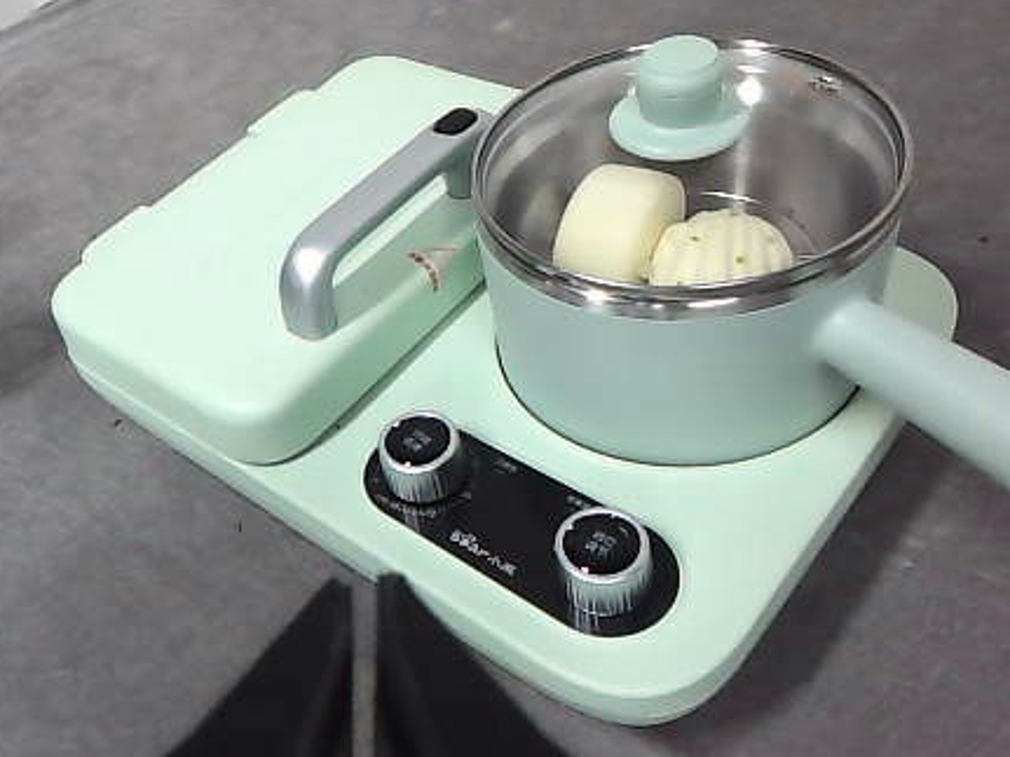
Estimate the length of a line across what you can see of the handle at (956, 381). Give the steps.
Physical span ~ 3.0 cm
Endpoints: (929, 434), (972, 351)
Span in pixels = sqrt((972 - 929)**2 + (434 - 351)**2) = 93 px
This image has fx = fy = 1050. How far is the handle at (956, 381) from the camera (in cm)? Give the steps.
Depth = focal length * physical span / span in pixels = 1050 * 3.0 / 93 = 33.9 cm
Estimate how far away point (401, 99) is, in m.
0.576
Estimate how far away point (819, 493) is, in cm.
39.1
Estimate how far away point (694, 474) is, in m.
0.407
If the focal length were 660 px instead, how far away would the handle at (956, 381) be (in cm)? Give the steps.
Depth = focal length * physical span / span in pixels = 660 * 3.0 / 93 = 21.3 cm
